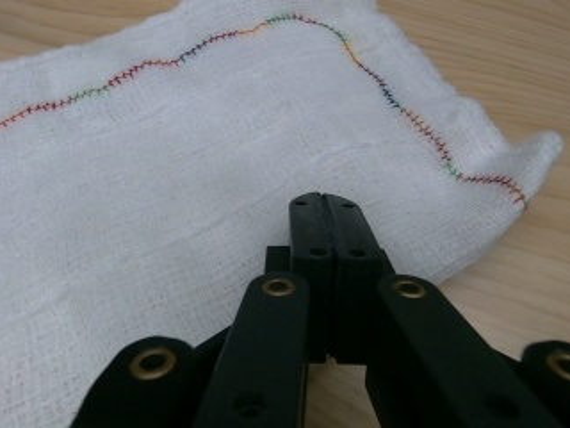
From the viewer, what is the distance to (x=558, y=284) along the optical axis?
11.5 centimetres

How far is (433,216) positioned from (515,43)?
0.399 ft

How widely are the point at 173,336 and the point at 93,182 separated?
0.049 meters

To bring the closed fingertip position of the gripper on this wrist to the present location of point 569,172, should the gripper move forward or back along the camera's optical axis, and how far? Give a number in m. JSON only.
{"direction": "forward", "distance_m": 0.024}

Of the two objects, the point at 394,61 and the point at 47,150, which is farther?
the point at 394,61

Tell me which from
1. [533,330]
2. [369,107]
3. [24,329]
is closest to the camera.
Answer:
[24,329]

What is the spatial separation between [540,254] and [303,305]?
95 millimetres

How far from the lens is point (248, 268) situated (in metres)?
0.097

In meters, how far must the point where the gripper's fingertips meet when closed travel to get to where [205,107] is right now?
0.057

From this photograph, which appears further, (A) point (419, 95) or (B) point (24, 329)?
(A) point (419, 95)

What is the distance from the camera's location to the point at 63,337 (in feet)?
0.283

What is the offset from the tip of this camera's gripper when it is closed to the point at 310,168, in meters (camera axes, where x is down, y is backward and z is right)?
(-0.020, -0.001, -0.002)

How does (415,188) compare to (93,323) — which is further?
(415,188)

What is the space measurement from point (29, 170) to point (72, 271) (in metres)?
0.035

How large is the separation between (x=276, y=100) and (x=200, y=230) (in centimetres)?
5.6

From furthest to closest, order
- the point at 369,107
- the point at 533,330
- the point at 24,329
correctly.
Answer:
the point at 369,107, the point at 533,330, the point at 24,329

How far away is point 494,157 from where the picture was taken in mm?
116

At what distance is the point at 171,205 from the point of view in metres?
0.104

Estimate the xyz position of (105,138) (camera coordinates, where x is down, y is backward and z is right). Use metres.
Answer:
(-0.023, -0.117, -0.054)

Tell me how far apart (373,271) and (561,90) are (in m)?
0.142

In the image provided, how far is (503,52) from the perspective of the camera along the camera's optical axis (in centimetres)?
16.7

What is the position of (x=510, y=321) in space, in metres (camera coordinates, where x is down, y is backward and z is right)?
(0.031, -0.108, 0.064)

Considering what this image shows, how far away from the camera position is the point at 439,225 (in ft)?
0.329

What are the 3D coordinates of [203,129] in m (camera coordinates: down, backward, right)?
(-0.027, -0.122, -0.026)

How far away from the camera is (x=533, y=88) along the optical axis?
0.157 m

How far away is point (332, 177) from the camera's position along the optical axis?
11.1 centimetres

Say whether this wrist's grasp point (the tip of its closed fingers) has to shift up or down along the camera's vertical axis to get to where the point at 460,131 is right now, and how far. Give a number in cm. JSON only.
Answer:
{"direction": "up", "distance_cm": 3.3}
